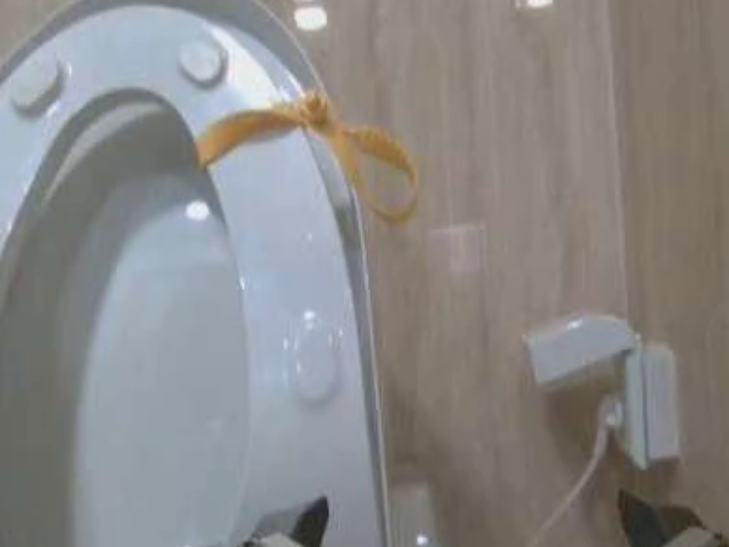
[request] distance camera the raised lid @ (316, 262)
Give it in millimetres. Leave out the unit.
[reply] 417
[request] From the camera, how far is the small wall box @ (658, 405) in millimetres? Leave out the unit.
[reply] 582
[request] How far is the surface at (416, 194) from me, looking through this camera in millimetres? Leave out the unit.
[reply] 720
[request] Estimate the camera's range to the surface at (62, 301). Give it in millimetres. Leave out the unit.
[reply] 502
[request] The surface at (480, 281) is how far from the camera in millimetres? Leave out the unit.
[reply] 696
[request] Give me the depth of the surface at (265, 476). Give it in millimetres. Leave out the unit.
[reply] 384
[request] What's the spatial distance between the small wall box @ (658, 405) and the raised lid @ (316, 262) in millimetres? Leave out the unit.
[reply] 384
